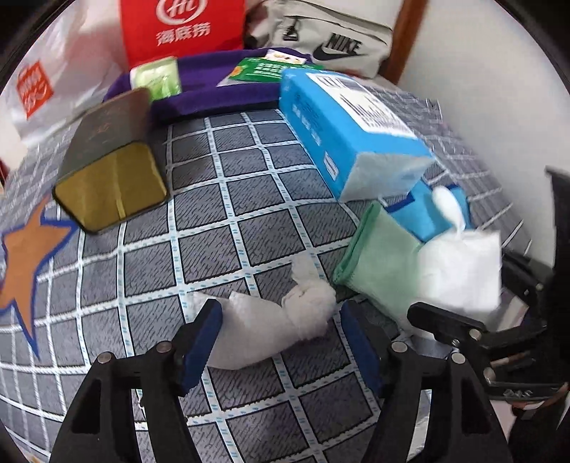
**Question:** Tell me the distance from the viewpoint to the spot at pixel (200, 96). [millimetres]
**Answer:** Approx. 179 mm

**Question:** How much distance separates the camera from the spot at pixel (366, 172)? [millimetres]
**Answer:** Approx. 136 mm

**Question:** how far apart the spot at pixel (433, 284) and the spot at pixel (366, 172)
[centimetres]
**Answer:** Approx. 9.1 cm

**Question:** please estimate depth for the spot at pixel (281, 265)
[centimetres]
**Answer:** Approx. 13.5 cm

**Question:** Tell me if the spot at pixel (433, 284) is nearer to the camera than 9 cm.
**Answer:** Nope

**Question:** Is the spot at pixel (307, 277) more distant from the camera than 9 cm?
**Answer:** Yep

